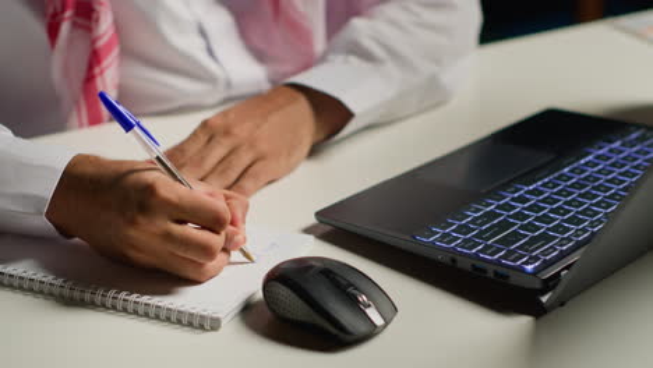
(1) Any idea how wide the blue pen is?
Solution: Just about 1.0 centimeters.
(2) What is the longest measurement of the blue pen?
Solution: 14.7 centimeters end to end.
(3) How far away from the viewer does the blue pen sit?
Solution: About 82.1 centimeters.
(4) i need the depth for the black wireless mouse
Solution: About 73.6 centimeters from the camera.
